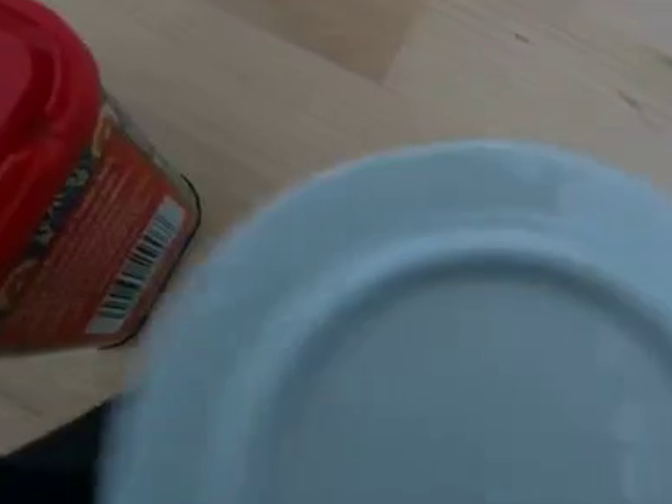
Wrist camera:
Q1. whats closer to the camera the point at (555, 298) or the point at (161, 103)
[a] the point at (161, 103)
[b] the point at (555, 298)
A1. b

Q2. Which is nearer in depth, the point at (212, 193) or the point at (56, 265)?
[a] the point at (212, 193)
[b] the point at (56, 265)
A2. b

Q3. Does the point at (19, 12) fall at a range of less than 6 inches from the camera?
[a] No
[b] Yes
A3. b

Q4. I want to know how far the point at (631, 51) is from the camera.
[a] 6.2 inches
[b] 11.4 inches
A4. a

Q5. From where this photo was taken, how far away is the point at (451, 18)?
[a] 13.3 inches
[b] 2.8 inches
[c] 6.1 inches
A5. c

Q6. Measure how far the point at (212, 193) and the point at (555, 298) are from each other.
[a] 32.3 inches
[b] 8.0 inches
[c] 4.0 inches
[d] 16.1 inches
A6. c

